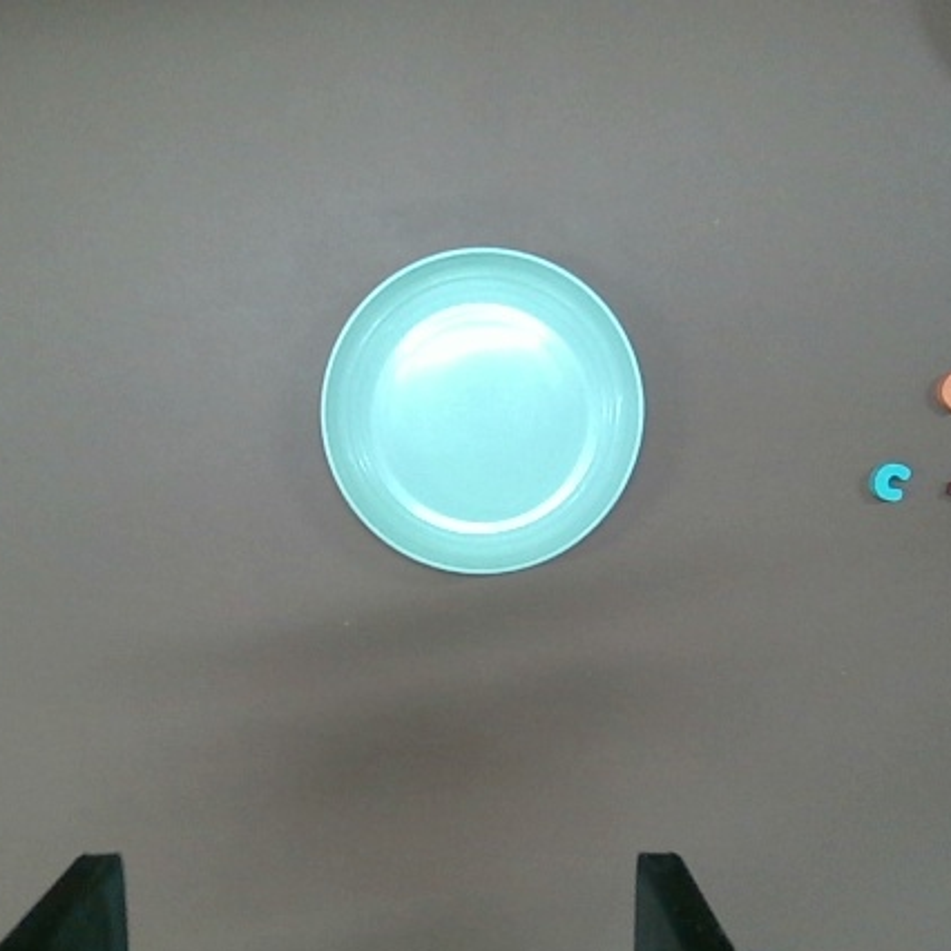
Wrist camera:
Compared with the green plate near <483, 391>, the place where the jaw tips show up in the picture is lower.
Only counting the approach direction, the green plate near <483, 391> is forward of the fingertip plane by 39 centimeters.
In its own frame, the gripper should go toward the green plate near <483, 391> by 4 centimeters right and 12 centimeters up.
